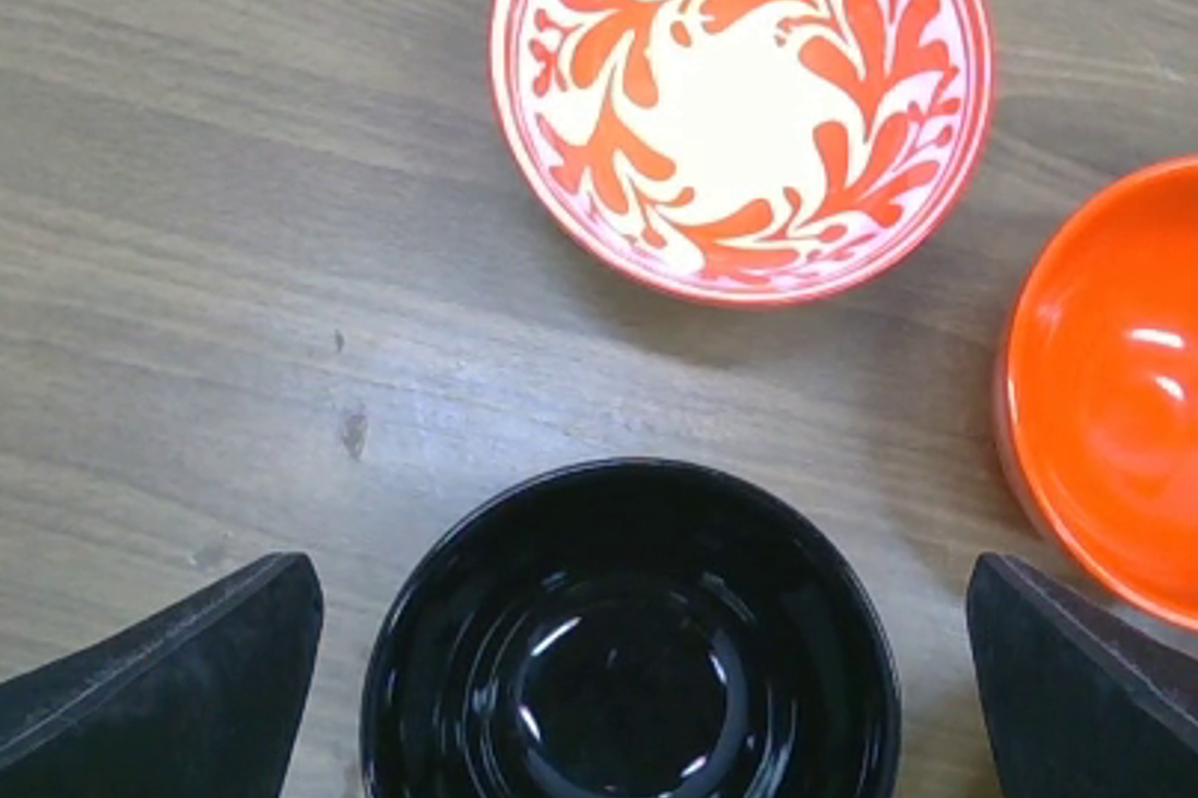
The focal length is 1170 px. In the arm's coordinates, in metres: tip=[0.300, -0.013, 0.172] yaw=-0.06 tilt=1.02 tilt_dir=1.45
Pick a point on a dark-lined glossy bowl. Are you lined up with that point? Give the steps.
Dark-lined glossy bowl: at (630, 737)
Going straight down, the gripper lands at: (608, 594)
Gap right in the image ~ 0.006 m
Gap up in the image ~ -0.035 m
Image right, in the arm's axes = (cos(yaw), sin(yaw)) = (cos(-0.06), sin(-0.06)) = (0.998, -0.060)
Image up, in the arm's axes = (-sin(yaw), cos(yaw)) = (0.060, 0.998)
Move = gap right * image right + gap up * image up = 0.006 * (0.998, -0.060) + (-0.035) * (0.060, 0.998) = (0.004, -0.035) m
Target = tip + move = (0.300, -0.013) + (0.004, -0.035) = (0.304, -0.048) m
Length of the move = sqrt(0.004**2 + (-0.035)**2) = 0.035 m
Lined up (within 0.02 m)? 0.035 >= 0.02, so no
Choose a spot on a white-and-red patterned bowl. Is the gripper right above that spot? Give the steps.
White-and-red patterned bowl: at (742, 51)
Going straight down, the gripper lands at: (608, 594)
Gap right in the image ~ 0.034 m
Gap up in the image ~ 0.139 m
Image right, in the arm's axes = (cos(yaw), sin(yaw)) = (cos(-0.06), sin(-0.06)) = (0.998, -0.060)
Image up, in the arm's axes = (-sin(yaw), cos(yaw)) = (0.060, 0.998)
Move = gap right * image right + gap up * image up = 0.034 * (0.998, -0.060) + 0.139 * (0.060, 0.998) = (0.042, 0.137) m
Target = tip + move = (0.300, -0.013) + (0.042, 0.137) = (0.342, 0.124) m
Length of the move = sqrt(0.042**2 + 0.137**2) = 0.143 m
Lined up (within 0.02 m)? 0.143 >= 0.02, so no
